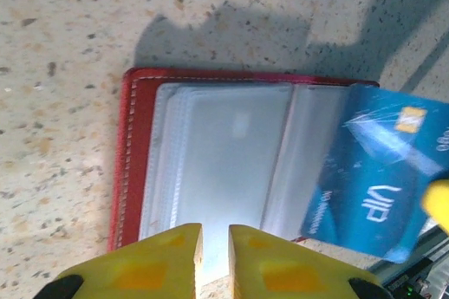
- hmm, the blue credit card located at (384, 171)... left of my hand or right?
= right
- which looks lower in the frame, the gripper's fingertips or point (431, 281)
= point (431, 281)
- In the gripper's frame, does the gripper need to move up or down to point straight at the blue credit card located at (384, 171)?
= down
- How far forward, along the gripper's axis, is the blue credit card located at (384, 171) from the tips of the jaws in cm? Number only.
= 6.4
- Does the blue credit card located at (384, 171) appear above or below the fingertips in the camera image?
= above
